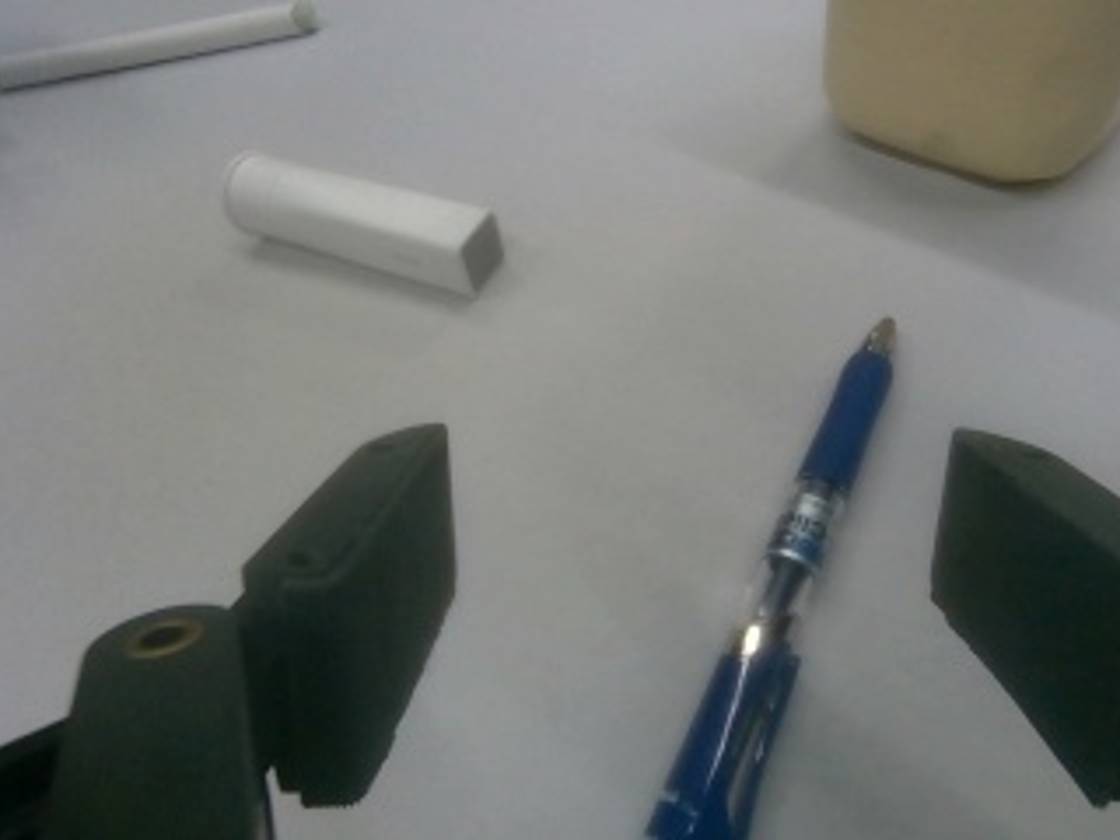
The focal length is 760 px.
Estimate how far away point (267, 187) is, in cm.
22.9
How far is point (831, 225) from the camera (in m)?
0.23
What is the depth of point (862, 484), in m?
0.17
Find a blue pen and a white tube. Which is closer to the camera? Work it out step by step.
Blue pen: pixel (705, 806), depth ≈ 12.6 cm
White tube: pixel (421, 236), depth ≈ 21.1 cm
Comparison: 12.6 < 21.1
Closer to the camera: blue pen
